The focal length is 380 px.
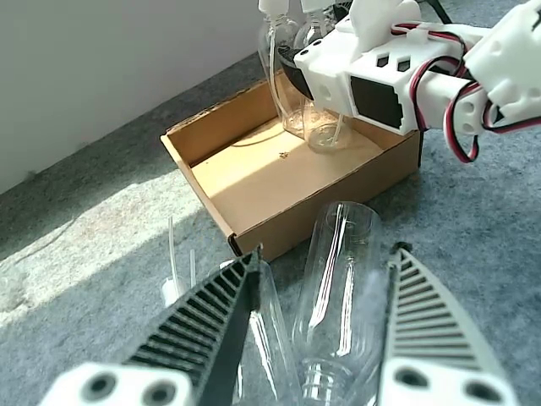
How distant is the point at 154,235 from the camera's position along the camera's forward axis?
310mm

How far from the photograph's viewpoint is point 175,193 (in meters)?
0.338

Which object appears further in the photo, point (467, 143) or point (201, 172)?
point (201, 172)

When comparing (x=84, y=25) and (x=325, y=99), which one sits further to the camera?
(x=84, y=25)

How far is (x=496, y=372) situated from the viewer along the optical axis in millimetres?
76

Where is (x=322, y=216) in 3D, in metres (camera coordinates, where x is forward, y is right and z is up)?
(0.255, 0.035, -0.009)

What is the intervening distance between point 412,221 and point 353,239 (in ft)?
0.138

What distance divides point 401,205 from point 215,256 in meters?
0.136

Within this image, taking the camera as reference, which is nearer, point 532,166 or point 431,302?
point 431,302

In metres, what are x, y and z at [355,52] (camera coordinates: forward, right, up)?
(0.215, 0.048, 0.085)

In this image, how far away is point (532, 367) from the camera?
0.597ft

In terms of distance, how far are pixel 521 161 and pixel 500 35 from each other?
0.460 feet

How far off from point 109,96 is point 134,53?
54 mm

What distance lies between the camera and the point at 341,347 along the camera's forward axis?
0.211 meters

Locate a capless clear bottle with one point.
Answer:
[338,280]

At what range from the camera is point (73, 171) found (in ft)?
1.338

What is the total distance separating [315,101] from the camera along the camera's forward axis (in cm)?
25.1

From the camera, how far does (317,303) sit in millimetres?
230
